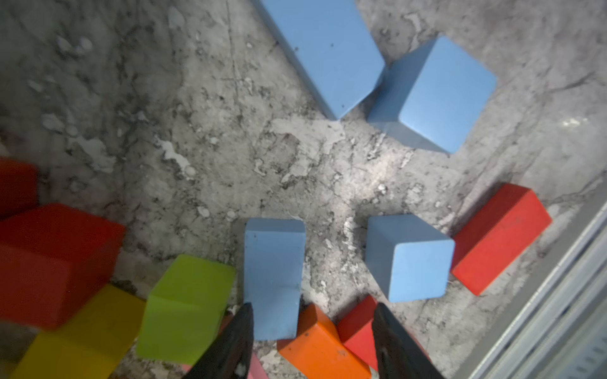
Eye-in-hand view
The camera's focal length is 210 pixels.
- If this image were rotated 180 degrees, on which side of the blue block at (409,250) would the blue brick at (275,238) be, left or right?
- Right
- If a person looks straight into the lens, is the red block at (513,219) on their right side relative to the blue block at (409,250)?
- No
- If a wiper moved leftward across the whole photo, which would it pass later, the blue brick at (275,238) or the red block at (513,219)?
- The blue brick
